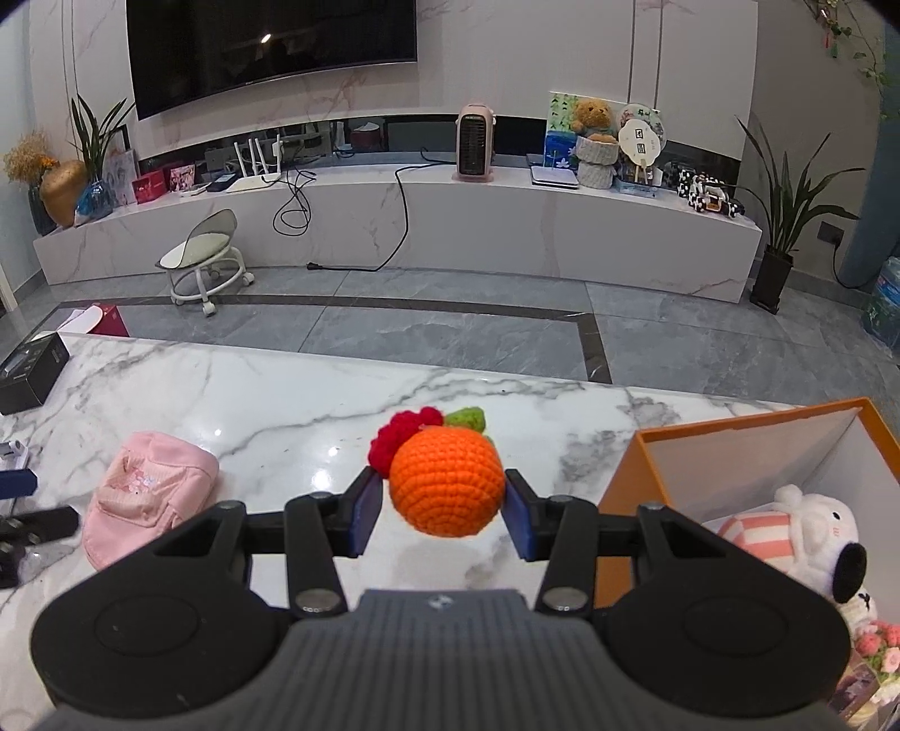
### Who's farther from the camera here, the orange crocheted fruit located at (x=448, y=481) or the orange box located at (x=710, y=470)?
The orange box

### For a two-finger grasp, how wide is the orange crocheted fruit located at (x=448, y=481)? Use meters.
0.035 meters

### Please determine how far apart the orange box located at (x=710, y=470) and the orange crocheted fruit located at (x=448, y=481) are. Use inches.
6.6 inches

